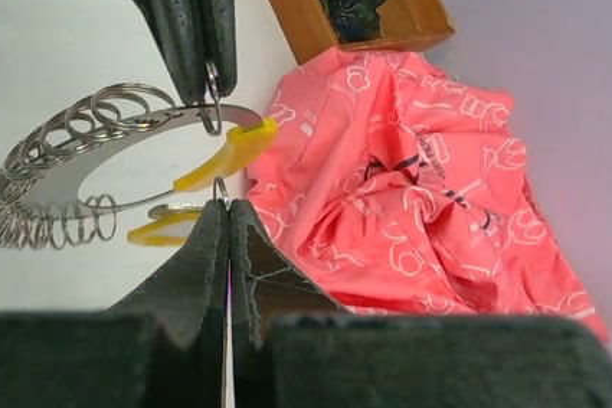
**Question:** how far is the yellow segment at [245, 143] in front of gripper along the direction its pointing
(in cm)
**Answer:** 2.3 cm in the pointing direction.

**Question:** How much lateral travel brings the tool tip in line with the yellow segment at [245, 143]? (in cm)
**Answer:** From here, 0.4 cm to the right.

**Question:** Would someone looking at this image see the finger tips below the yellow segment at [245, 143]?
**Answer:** Yes.

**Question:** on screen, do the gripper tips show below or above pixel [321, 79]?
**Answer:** In the picture, the gripper tips are below pixel [321, 79].

